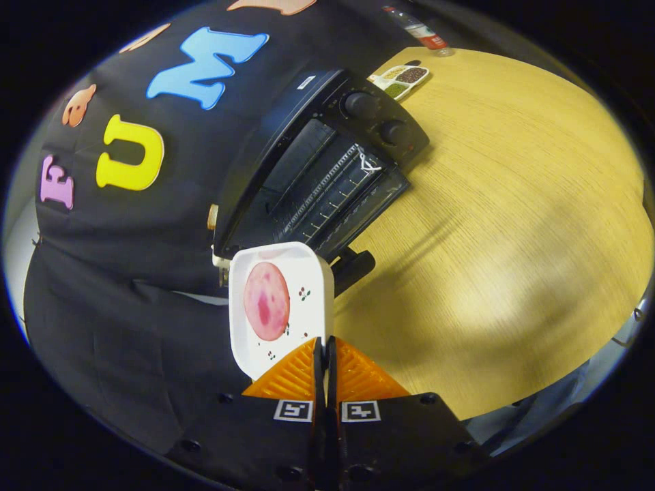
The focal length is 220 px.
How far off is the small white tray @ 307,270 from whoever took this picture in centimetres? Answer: around 16.2 centimetres
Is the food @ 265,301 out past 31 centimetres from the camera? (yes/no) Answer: no
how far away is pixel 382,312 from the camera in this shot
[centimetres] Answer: around 28.2 centimetres
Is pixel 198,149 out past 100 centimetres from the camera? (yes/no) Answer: no
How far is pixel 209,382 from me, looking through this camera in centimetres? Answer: around 58.6 centimetres
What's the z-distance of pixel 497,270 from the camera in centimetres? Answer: around 18.3 centimetres
